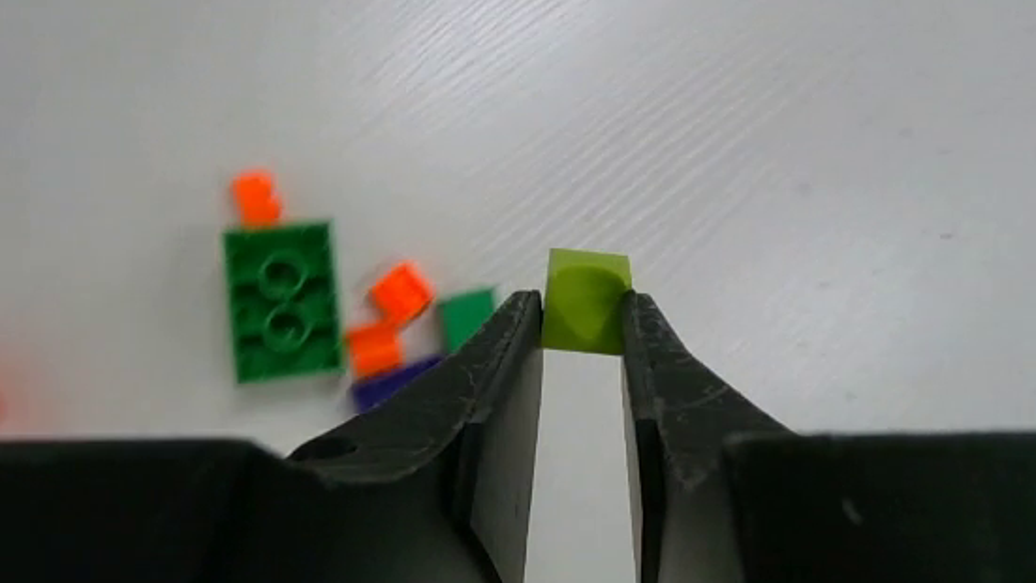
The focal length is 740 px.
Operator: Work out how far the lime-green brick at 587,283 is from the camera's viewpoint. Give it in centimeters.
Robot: approximately 14.2 cm
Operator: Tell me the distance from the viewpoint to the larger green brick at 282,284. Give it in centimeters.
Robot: approximately 22.6 cm
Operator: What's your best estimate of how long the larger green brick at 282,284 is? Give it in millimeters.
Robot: approximately 46 mm
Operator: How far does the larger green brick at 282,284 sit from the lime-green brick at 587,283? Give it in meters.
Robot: approximately 0.128 m
